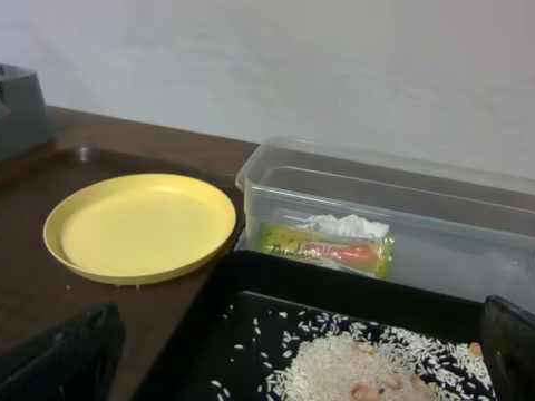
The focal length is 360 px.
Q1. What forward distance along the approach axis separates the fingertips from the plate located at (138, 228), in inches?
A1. Approx. 10.4 inches

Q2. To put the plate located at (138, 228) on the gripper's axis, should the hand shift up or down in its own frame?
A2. Down

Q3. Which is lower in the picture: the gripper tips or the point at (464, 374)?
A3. The point at (464, 374)

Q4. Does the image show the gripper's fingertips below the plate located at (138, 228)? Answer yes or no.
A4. Yes

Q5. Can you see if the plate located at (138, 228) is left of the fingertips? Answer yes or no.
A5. Yes

